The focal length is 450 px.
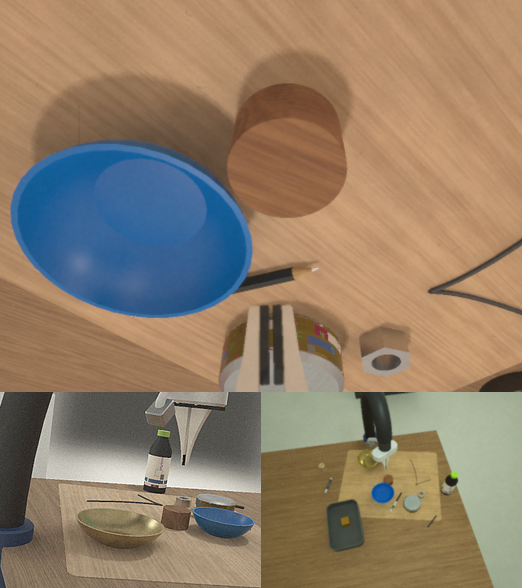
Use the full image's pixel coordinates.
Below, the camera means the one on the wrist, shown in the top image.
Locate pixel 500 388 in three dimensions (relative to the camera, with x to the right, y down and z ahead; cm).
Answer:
(18.5, 14.9, 33.2)

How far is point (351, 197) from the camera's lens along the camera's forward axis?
0.238 metres

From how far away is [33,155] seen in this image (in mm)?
232

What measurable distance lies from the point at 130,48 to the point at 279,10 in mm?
66

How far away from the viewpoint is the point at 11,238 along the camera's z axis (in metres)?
0.269

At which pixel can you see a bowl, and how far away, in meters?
(133, 229), 0.254 meters

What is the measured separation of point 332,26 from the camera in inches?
7.28

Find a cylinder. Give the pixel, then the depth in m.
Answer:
[287,151], 0.184 m

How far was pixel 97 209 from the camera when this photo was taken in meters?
0.246

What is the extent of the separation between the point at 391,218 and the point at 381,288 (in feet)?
0.192

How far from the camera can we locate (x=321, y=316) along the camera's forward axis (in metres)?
0.301

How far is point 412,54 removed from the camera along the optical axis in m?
0.189

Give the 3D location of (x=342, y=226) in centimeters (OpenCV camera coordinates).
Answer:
(4.6, 1.7, 25.1)

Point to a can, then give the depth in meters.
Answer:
(313,358), 0.275 meters

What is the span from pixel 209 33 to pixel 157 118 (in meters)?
0.049

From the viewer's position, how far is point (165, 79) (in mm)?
203

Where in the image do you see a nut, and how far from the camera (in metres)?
(380, 346), 0.294 metres
